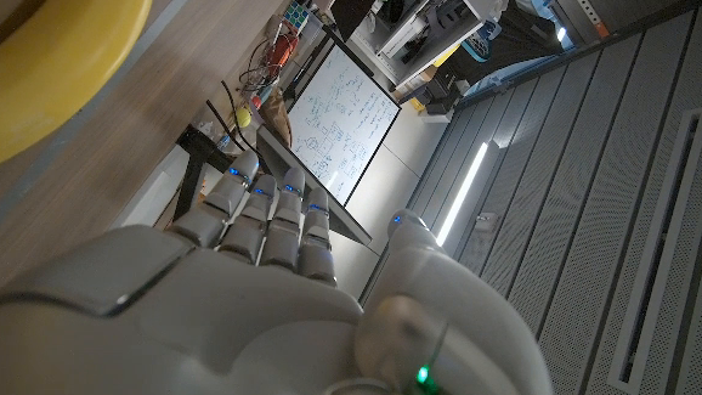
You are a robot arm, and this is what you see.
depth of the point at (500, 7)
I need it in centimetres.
That's 197.5 cm.
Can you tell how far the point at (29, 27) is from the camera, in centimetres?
Looks like 12.6 cm.
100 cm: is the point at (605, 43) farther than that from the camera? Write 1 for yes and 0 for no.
1
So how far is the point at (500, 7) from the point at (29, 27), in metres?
roughly 2.478 m
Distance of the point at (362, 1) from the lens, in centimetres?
It's about 78.0 cm away.
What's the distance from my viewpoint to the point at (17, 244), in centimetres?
I'd estimate 23.1 cm.
